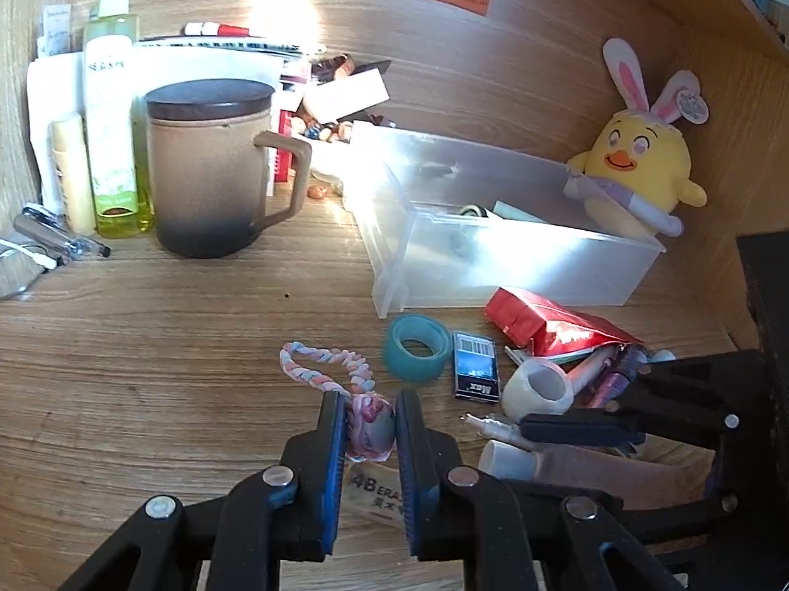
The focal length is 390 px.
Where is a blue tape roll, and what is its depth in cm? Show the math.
Pixel: (412, 368)
Edge pixels: (385, 338), (447, 360)
Size in the image = √((447 − 385)² + (360 − 338)²) = 66 px
Real size ≈ 3.6 cm
Depth = focal length × real size ÷ size in the image = 390 × 3.6 ÷ 66 = 21.3 cm
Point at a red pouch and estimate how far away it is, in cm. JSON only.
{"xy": [535, 322], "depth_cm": 21.6}
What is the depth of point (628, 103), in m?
0.40
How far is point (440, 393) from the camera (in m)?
0.21
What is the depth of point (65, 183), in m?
0.22
